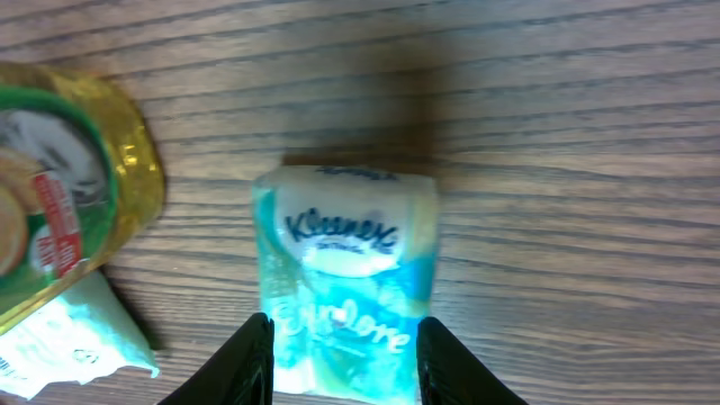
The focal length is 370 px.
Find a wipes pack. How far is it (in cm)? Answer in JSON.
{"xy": [345, 218], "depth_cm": 9.5}
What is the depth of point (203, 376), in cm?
6.3
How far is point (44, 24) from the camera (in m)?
0.115
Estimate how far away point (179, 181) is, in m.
0.129
